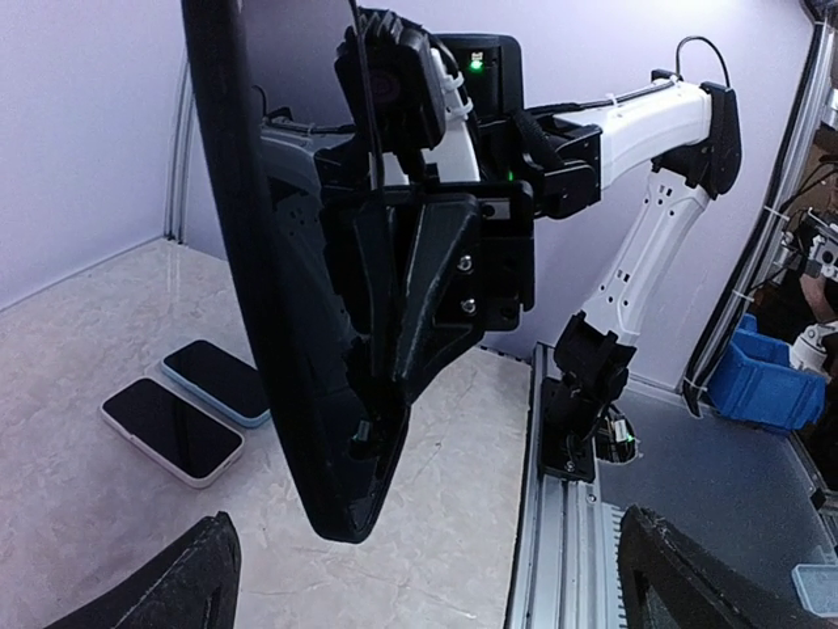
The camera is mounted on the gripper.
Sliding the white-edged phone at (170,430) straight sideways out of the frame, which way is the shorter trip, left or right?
Left
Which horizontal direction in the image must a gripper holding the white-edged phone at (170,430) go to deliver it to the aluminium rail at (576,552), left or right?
Right
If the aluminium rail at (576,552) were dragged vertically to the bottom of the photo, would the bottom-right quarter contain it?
Yes
